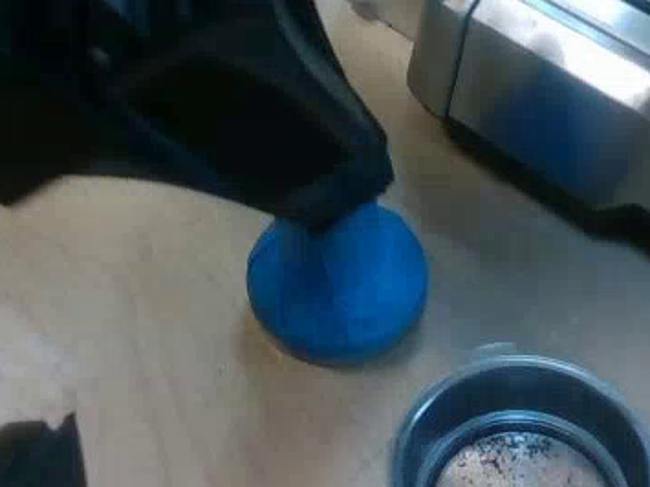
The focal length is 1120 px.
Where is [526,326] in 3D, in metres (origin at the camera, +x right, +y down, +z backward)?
(0.056, 0.023, -0.308)

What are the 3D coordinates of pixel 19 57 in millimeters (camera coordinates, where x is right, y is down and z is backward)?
(-37, -22, -135)

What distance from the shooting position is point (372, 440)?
292 mm

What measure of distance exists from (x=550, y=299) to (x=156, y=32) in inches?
7.41

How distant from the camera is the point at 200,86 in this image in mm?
171

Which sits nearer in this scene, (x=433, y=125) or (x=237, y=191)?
(x=237, y=191)

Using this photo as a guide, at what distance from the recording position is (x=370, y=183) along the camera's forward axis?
206mm

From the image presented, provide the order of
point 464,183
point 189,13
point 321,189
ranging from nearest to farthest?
point 189,13
point 321,189
point 464,183

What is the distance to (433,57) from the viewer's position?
1.070 ft

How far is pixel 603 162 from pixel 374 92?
0.309ft

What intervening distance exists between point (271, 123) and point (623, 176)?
0.472 ft

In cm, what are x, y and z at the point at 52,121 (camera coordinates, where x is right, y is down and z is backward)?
(-3.6, -1.6, -14.9)

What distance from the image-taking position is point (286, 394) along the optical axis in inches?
11.88

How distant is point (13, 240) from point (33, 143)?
19.7 cm

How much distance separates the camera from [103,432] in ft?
0.984

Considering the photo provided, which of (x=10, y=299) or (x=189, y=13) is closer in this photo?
(x=189, y=13)

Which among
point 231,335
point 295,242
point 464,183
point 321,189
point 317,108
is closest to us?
point 317,108

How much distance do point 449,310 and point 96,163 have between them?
0.167m

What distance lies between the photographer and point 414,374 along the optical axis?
302mm

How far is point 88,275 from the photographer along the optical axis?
13.06 inches

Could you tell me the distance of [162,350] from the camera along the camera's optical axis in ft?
1.029

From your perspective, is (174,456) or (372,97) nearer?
(174,456)

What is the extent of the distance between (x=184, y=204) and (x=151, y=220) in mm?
11
